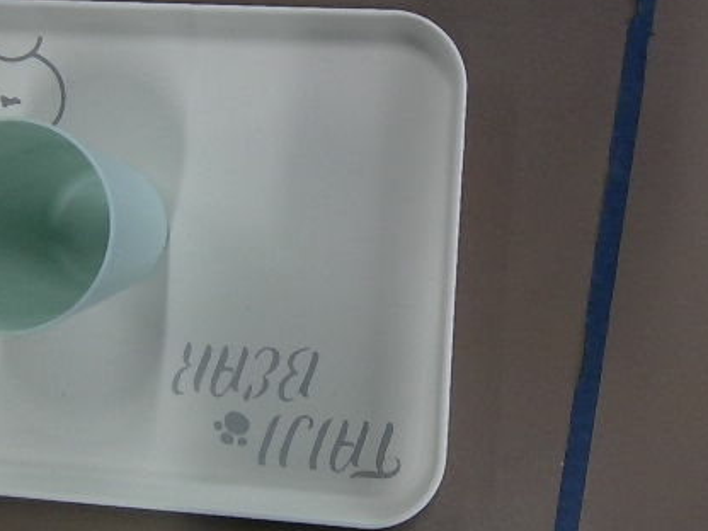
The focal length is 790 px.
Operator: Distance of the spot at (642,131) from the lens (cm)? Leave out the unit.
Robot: 33.4
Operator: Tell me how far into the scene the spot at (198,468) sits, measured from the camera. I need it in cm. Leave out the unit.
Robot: 36.2
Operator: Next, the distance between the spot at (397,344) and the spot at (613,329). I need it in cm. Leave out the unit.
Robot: 9.4
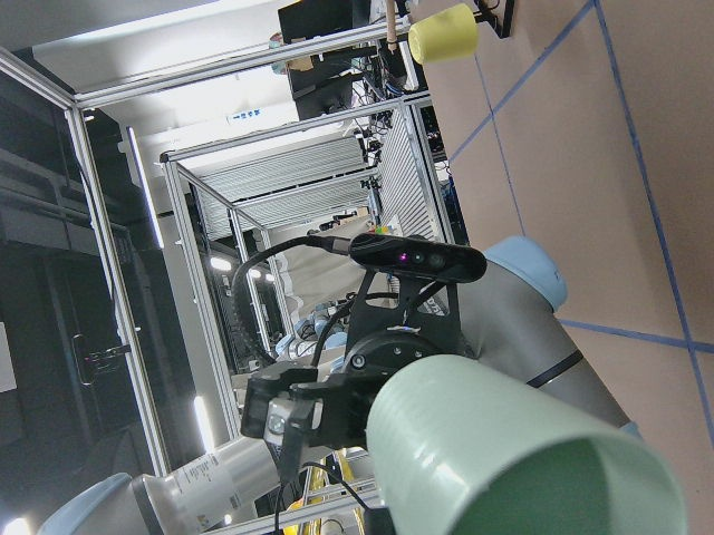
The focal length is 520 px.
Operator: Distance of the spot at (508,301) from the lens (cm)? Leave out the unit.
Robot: 39.6
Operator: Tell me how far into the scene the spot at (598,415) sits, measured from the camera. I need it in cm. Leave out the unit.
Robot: 36.9
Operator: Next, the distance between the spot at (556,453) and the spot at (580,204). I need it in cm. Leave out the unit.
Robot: 60.1
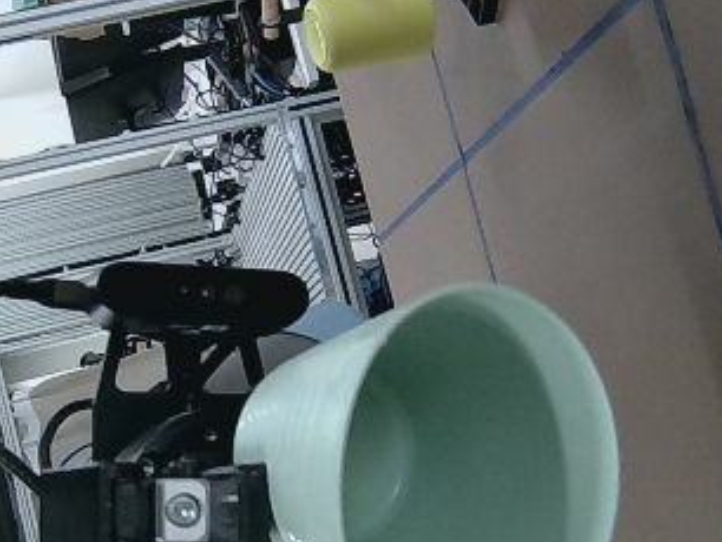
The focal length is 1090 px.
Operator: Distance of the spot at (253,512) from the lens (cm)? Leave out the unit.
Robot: 29.6
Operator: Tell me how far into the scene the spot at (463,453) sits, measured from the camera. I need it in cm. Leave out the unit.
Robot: 31.7
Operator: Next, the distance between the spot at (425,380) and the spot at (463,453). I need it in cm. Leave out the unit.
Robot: 2.4
